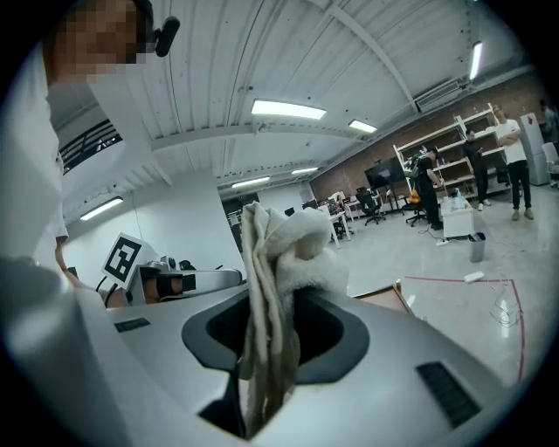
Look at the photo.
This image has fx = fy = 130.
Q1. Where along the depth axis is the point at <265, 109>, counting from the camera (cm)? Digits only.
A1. 131.3

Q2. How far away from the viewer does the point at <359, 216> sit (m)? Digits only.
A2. 4.848

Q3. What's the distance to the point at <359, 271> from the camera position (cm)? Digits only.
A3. 172.9

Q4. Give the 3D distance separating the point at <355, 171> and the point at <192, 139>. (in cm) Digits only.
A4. 505.5

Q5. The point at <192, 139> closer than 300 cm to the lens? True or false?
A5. True

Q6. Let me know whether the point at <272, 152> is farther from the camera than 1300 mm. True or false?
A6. True

